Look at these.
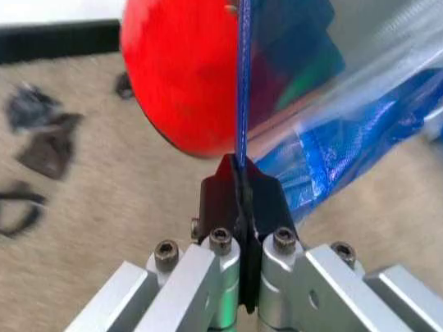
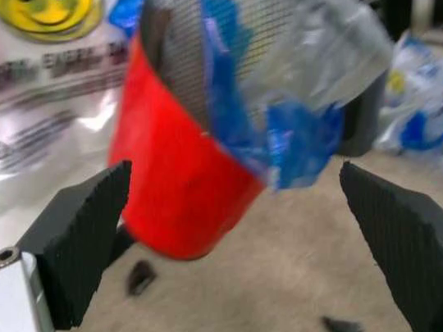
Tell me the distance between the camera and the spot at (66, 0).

That's 12.9 in.

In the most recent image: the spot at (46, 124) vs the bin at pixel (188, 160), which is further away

Farther: the spot at (46, 124)

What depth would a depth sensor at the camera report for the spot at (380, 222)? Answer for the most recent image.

Roughly 4.0 in.

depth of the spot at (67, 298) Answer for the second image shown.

Somewhere near 3.0 in.

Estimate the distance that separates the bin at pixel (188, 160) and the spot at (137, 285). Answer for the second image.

Approximately 13.9 in.

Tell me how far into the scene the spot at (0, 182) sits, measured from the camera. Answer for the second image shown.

It's about 12.0 in away.

